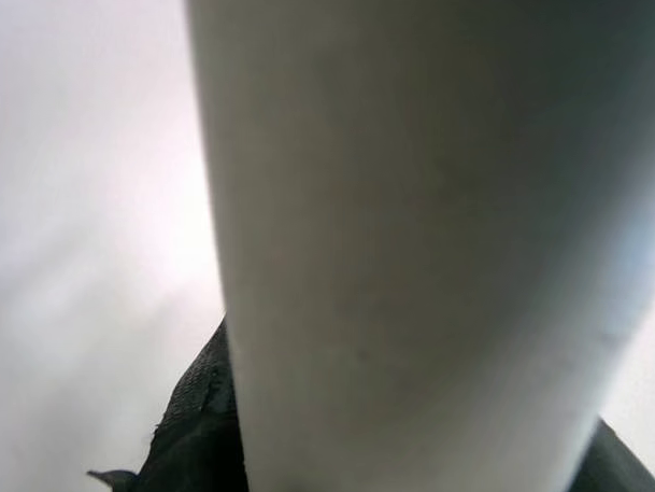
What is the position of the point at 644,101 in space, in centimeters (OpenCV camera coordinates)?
(6.4, -2.9, 8.9)

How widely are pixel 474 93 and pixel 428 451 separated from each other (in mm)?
55

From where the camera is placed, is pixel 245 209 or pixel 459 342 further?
pixel 245 209

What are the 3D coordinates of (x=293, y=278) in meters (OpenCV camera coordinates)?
(-0.006, 0.006, 0.078)

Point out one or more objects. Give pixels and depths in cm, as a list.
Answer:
- tube (409,259): 6.9 cm

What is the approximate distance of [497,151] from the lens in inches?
2.76

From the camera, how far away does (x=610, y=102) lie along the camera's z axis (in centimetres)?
8.2

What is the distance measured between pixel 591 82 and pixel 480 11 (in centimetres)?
2.6

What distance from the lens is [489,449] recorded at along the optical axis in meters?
0.067

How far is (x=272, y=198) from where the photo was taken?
86 millimetres

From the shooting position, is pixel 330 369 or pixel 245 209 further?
pixel 245 209

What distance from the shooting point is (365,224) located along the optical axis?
7.2 cm

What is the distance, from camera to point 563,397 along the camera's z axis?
70mm

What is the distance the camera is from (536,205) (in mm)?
74

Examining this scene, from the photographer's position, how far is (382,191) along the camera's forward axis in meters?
0.071

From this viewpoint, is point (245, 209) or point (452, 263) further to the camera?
point (245, 209)

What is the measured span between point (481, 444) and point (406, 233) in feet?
0.112
